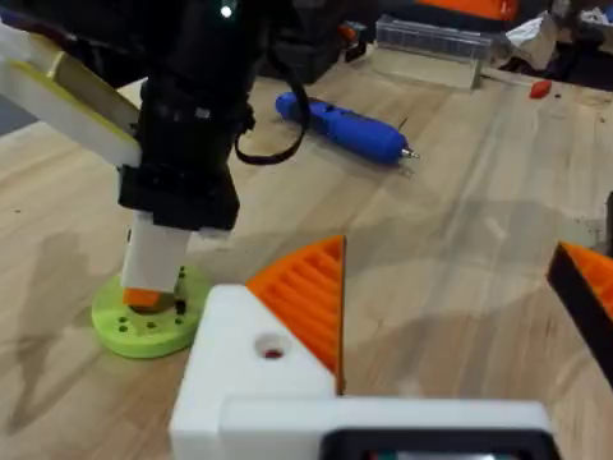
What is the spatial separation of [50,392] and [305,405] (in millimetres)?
286

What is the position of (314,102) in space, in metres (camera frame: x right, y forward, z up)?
(0.012, 0.634, 0.173)

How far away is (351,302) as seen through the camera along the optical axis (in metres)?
0.392

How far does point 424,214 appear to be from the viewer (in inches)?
19.62

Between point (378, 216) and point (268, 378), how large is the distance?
1.259 ft

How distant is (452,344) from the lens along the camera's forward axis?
35.8 centimetres

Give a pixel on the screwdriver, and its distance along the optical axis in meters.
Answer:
(344, 125), 0.585 meters

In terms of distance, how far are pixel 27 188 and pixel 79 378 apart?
27.5 centimetres

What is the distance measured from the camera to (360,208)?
1.646ft

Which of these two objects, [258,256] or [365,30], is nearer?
[258,256]

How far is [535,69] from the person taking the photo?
1463mm

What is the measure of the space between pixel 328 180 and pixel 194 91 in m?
0.294

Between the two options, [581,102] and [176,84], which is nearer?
[176,84]

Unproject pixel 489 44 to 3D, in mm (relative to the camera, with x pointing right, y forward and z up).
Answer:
(301, 749, 304)

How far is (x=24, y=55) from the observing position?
0.836 ft

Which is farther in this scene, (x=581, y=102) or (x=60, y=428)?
(x=581, y=102)

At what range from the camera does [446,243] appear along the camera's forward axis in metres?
0.459

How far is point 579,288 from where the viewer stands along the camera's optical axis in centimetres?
17.0
